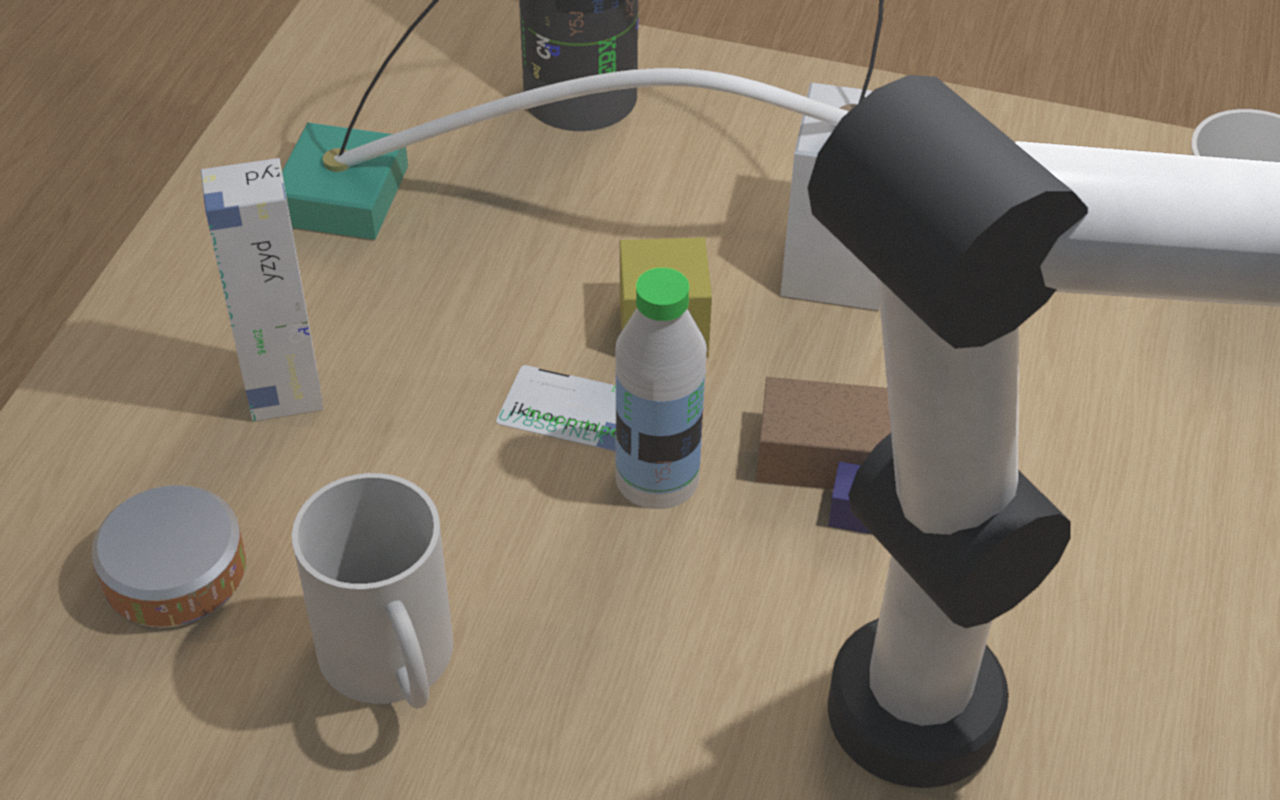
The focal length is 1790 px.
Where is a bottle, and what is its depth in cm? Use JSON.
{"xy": [659, 394], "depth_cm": 102.9}
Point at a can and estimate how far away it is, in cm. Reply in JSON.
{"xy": [169, 555], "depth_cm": 103.5}
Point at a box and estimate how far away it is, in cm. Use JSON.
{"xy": [262, 287], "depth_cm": 107.0}
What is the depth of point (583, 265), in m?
1.253
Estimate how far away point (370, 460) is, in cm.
113.1
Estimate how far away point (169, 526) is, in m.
1.049
